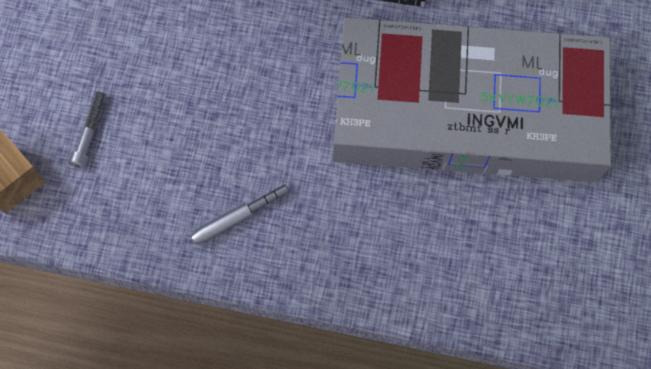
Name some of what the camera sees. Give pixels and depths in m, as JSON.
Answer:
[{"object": "box", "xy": [474, 100], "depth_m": 0.686}]

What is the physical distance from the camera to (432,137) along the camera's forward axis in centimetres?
67.8

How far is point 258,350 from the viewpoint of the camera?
139.7cm

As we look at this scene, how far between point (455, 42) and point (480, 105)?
4.7cm

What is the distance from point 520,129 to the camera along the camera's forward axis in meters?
0.681

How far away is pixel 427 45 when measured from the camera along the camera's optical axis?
0.698 meters

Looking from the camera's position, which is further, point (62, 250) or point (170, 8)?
point (170, 8)

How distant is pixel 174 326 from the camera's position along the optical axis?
1406 mm

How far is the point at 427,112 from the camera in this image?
2.242 feet

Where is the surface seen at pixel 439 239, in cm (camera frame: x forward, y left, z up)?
(69.6, -7.6, -3.7)

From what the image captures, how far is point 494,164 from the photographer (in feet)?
2.263

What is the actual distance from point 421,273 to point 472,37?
16.1 cm

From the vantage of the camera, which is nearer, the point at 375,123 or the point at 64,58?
the point at 375,123

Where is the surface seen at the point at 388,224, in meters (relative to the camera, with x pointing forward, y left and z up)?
(0.699, -0.042, -0.027)

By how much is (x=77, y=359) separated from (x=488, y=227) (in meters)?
0.845

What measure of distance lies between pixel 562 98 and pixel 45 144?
1.144 ft

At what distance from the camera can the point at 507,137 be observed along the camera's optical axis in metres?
0.679
